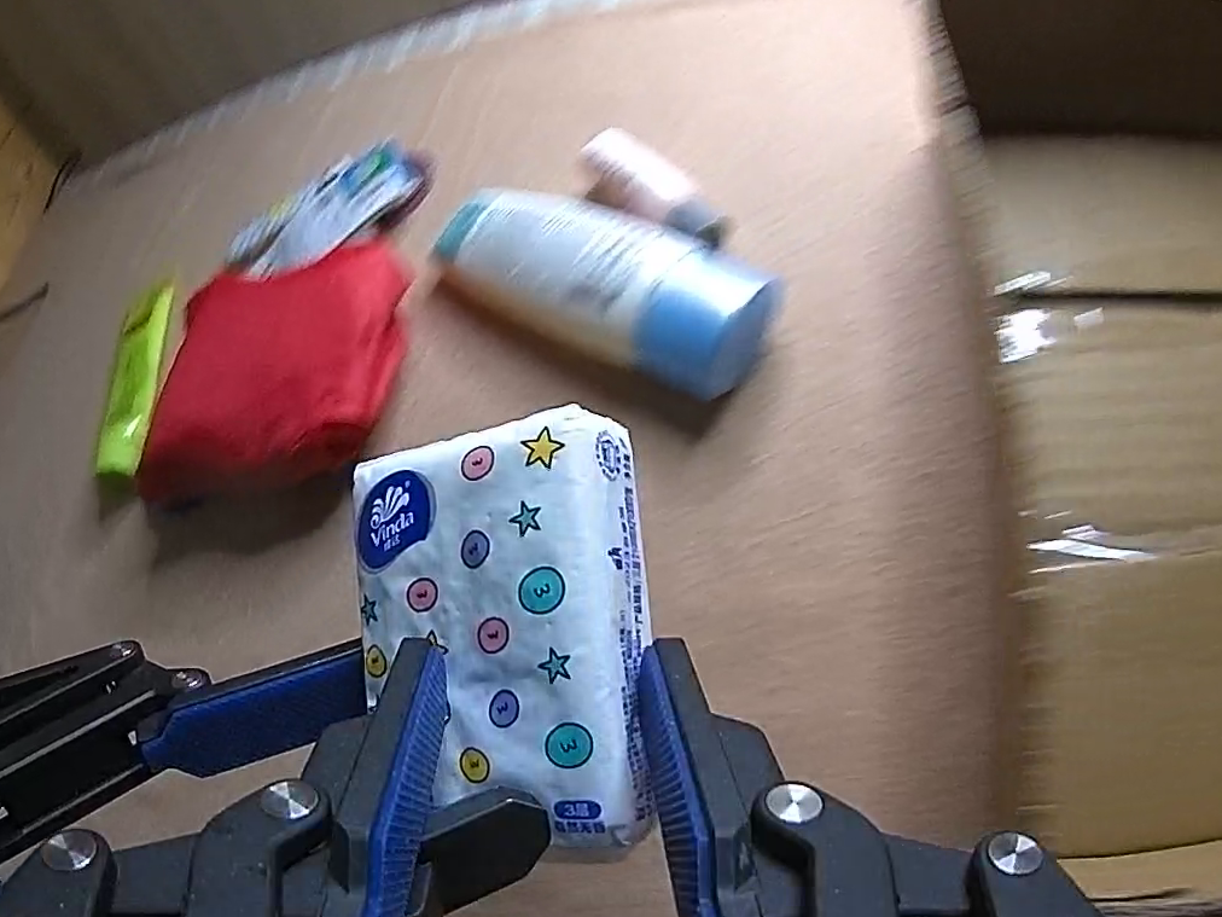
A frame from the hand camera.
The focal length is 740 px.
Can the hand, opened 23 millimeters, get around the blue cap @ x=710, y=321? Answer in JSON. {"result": false}
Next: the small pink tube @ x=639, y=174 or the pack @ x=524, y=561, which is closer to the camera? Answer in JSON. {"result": "pack"}
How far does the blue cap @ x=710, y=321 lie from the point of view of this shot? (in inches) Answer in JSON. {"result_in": 8.4}
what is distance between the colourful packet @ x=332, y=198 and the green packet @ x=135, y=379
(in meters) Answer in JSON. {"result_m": 0.151}
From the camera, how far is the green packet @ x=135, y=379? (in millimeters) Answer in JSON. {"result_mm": 373}
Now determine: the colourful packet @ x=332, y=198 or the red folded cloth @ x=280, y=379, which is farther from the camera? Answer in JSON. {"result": "colourful packet"}
